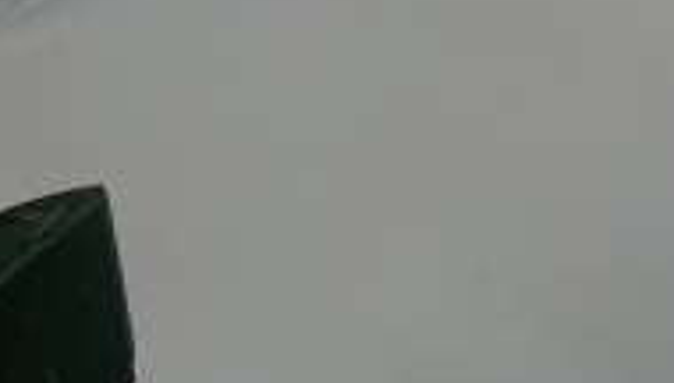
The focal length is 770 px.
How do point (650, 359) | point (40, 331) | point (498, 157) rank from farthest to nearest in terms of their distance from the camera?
point (498, 157) → point (650, 359) → point (40, 331)

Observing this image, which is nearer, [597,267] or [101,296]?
[101,296]

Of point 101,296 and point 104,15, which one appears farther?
point 104,15

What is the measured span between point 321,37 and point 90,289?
0.272 m

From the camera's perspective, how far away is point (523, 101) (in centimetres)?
26.8

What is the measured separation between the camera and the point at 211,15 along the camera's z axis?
15.31 inches

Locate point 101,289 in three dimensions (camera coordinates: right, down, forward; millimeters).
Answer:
(-25, 11, 86)

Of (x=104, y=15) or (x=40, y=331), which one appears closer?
(x=40, y=331)

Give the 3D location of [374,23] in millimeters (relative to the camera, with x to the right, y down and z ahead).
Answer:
(18, -74, 346)

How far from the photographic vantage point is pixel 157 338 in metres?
0.214

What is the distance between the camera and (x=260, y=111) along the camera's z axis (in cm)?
30.2

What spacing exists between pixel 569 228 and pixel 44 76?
10.13 inches

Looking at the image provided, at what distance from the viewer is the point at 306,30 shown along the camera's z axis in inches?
13.89

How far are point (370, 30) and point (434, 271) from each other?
0.160 metres

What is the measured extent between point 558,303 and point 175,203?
0.134 meters

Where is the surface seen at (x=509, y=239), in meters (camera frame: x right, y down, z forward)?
(0.049, 0.013, 0.213)

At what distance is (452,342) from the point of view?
0.188m

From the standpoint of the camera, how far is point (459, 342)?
0.187m

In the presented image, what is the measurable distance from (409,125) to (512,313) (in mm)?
100

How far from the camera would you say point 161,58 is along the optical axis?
1.181ft

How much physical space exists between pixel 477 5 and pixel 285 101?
0.325ft

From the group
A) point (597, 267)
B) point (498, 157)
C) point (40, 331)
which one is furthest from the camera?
point (498, 157)

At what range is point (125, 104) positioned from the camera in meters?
0.331
